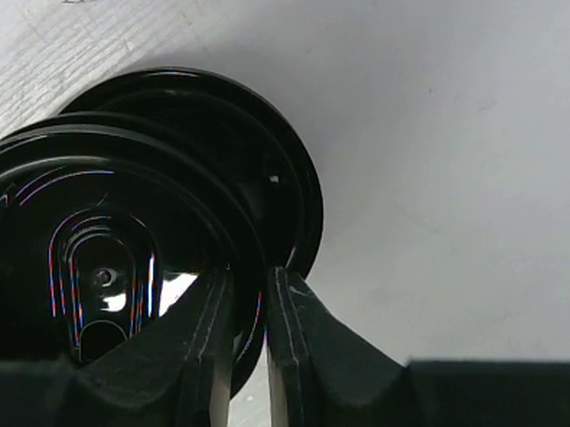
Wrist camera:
Operator: Please report the distance between the lens and the spot at pixel (48, 106). (in centimeters) Format: JSON
Robot: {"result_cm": 17.7}
Operator: Is the spot at pixel (318, 378) nearer to the camera than the spot at pixel (68, 159), or the other way round? Format: JSON
Robot: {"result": "spot at pixel (318, 378)"}
Operator: Say the depth of the spot at pixel (407, 419). (in centimeters) Format: JSON
Robot: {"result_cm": 3.6}
